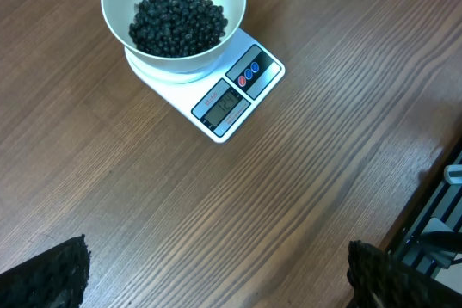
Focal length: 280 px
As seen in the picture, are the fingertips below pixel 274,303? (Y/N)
N.
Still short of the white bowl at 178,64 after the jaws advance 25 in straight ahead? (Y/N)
N.
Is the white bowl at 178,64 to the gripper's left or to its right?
Left.
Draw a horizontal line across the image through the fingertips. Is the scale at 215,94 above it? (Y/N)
Y.
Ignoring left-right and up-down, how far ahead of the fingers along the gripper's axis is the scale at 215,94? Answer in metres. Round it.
Approx. 0.31 m.
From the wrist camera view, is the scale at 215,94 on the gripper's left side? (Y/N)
Y.
